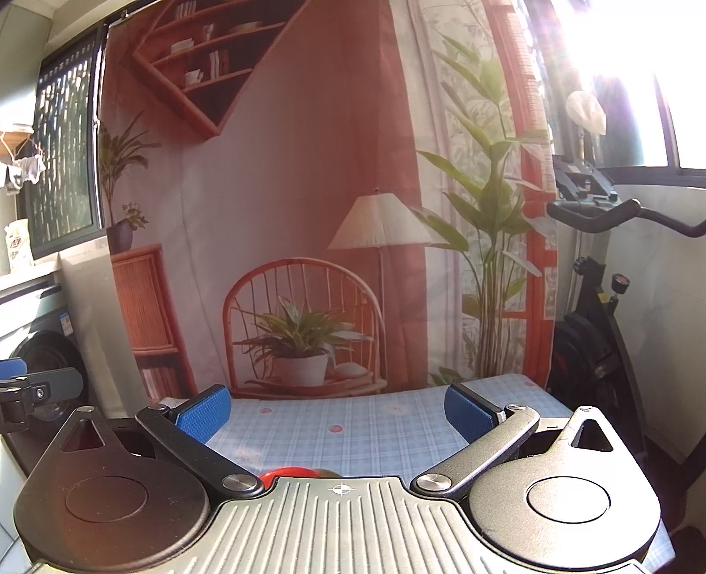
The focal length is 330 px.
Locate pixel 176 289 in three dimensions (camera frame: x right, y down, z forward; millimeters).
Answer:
(-430, -48, 800)

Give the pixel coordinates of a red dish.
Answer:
(287, 473)

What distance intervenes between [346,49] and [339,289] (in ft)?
2.00

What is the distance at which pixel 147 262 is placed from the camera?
777 mm

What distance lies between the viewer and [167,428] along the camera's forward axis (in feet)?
0.25

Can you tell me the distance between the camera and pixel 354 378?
0.87 m

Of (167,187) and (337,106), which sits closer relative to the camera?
(337,106)

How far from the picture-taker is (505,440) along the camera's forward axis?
0.07m

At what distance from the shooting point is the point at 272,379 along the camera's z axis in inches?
34.22

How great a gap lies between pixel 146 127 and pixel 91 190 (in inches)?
33.05

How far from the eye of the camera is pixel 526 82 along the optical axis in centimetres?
62.0

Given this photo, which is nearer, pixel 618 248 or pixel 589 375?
pixel 618 248

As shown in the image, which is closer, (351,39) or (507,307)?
(351,39)

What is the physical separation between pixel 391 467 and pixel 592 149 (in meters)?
1.45

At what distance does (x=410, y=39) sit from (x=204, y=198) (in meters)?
0.66

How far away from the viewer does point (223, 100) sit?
661 mm

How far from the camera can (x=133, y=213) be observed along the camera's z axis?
2.435ft

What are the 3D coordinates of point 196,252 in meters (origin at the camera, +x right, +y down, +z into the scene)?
(-0.360, -0.140, 0.773)
